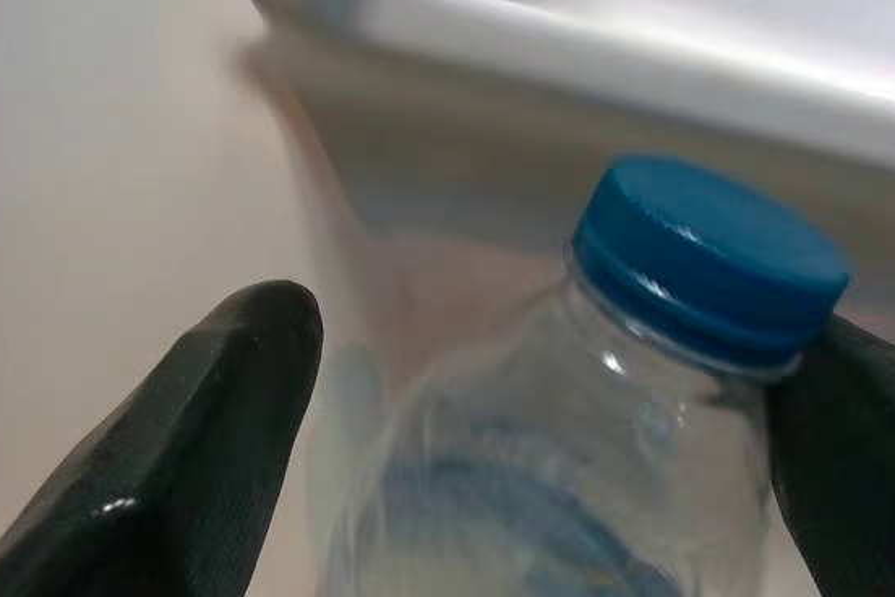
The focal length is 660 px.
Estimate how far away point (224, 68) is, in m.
0.118
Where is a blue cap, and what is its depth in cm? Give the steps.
Pixel: (709, 250)
Edges: (591, 198), (822, 324)
Apparent size = √((822 - 591)² + (324 - 198)²) = 263 px
Physical size ≈ 2.6 cm
Depth = focal length × physical size / apparent size = 660 × 2.6 / 263 = 6.5 cm
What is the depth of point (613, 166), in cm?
7.4
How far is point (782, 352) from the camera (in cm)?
6.5
